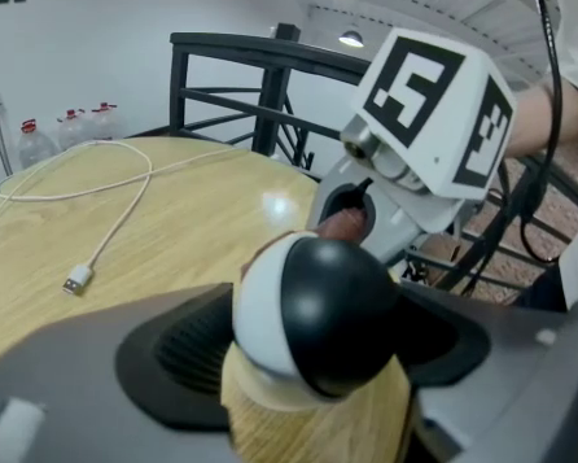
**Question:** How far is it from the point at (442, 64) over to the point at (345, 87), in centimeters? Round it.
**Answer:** 294 centimeters

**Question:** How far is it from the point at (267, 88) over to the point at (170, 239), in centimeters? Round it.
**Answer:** 141 centimeters

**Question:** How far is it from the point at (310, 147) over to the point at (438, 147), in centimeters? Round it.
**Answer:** 309 centimeters

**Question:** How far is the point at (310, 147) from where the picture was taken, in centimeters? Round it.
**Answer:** 285 centimeters

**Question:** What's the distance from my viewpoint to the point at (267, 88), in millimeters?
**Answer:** 1160 millimeters

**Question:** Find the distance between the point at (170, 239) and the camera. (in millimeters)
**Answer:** 184 millimeters

